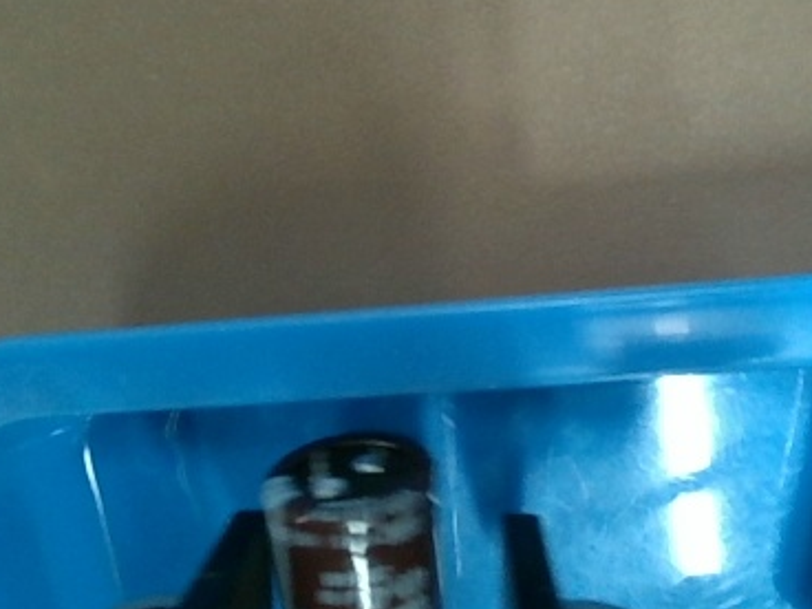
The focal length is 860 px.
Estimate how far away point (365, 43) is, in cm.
14.5
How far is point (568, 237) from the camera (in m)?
0.151
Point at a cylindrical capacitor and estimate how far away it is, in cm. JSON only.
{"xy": [349, 504], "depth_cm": 14.0}
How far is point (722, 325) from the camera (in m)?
0.117
